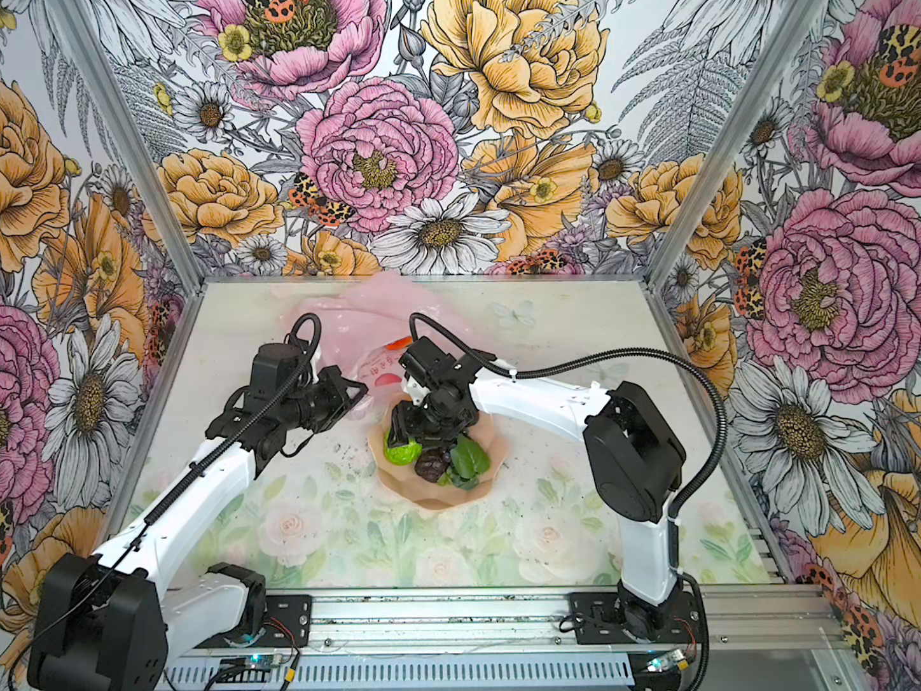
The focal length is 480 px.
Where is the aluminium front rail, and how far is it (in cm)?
(442, 625), 76.2 cm
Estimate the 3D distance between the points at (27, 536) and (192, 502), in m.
0.43
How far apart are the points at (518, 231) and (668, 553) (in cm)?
77.0
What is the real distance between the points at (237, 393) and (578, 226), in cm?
89.6
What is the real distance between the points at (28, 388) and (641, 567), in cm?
90.2
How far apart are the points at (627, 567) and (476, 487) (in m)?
0.28
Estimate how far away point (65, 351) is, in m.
0.81
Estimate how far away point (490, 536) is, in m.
0.84
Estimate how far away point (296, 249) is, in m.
1.22
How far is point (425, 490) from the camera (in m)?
0.85
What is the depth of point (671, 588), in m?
0.65
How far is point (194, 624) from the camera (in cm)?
54.0
